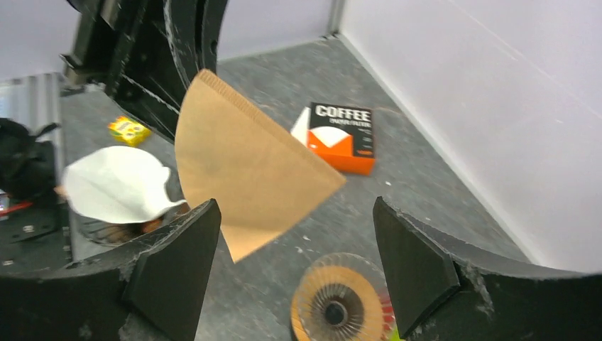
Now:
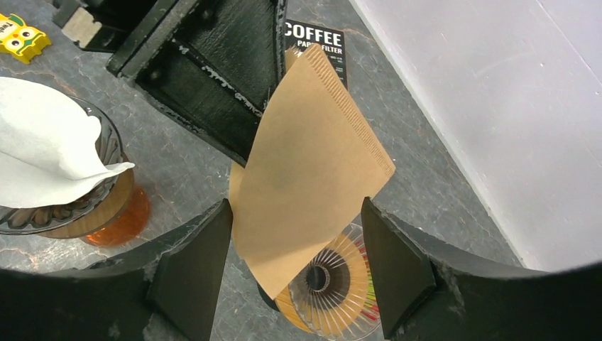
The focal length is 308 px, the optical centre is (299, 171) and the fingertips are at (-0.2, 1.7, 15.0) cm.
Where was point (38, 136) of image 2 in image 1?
[132, 186]
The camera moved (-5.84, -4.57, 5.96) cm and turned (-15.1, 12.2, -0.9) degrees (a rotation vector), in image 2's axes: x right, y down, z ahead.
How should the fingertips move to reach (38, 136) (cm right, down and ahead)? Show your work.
In image 1: (132, 186)
Lens distortion: small
With the camera's turn undone = (132, 186) rotated by (15.1, -12.2, 0.9) degrees = (28, 95)
Parallax in y = 95 - 136 = -41 px
Pixels from centre = 95 - 171 = -76 px
Depth = (focal length * move down - pixels from centre * move ahead) / parallax = (308 * (-4.57) - (-76) * 5.96) / (-41) = (-1407.56 - (-452.96)) / (-41) = -954.6 / (-41) = 23.3 cm
Right of the camera: about -20.0 cm
Down from the camera: about -2.7 cm
From the fingertips = (right, down, depth) - fingertips = (-20.0, -2.7, 23.3) - (-0.2, 1.7, 15.0) = (-19.8, -4.4, 8.3) cm
Between the fingers? no
